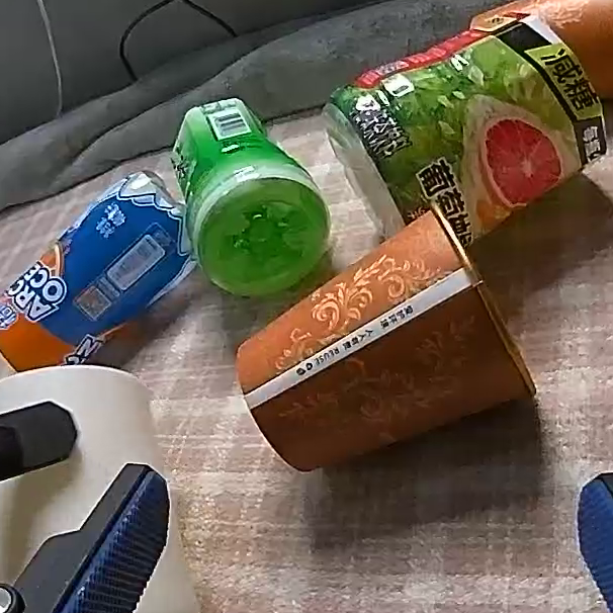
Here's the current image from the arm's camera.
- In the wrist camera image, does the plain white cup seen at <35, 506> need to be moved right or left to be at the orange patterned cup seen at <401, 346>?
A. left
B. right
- B
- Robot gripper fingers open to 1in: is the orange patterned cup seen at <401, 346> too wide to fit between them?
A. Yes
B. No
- A
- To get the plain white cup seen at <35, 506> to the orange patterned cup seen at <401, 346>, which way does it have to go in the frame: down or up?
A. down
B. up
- B
